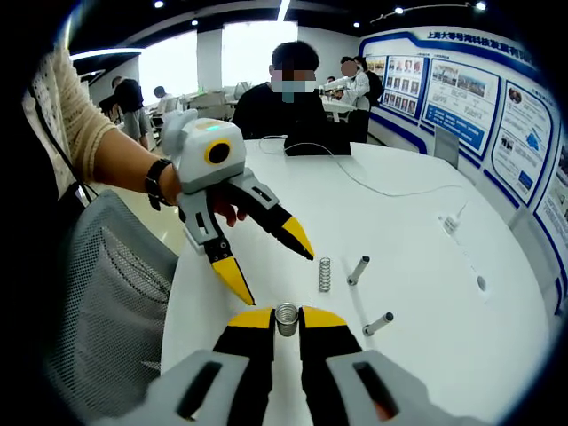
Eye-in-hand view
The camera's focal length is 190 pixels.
range to the point at [394, 345]	17.6 centimetres
the point at [352, 68] distance to camera	161.4 centimetres
camera proximity the point at [394, 358] vs the point at [136, 248]	the point at [394, 358]
farther item, the point at [406, 98] vs the point at [294, 366]	the point at [406, 98]
the point at [406, 98] distance from the point at [352, 68]	121.9 centimetres
range to the point at [286, 346]	18.5 centimetres
